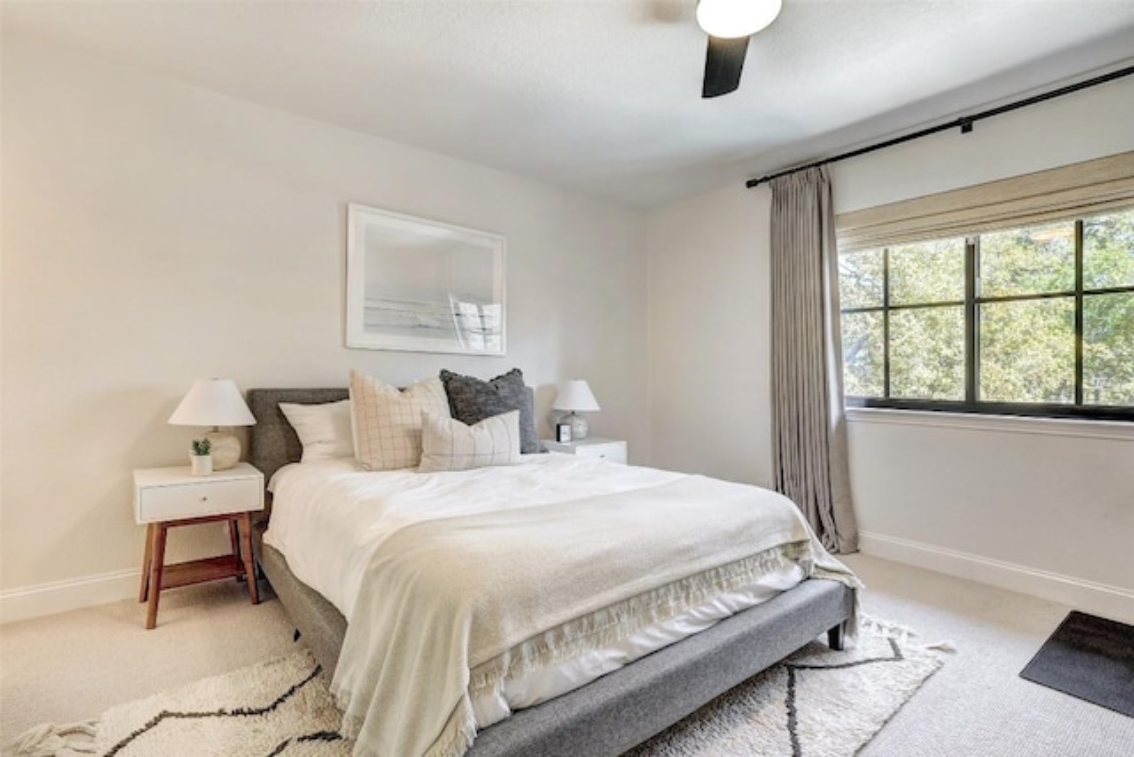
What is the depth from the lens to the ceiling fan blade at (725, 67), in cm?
200.0
